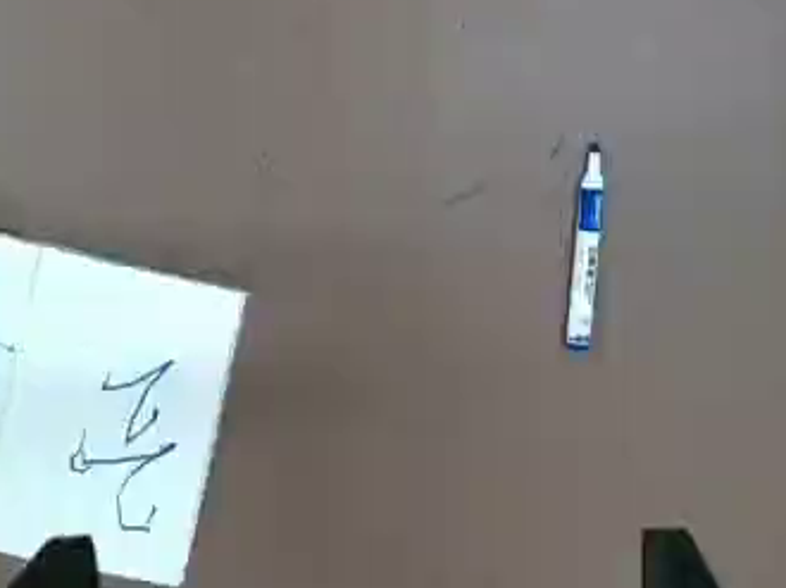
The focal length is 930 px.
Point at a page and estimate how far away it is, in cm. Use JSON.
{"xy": [105, 446], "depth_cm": 62.1}
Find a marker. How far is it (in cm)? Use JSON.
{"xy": [594, 186], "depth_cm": 60.0}
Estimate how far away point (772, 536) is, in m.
0.63
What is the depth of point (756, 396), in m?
0.62
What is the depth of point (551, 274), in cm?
61.4
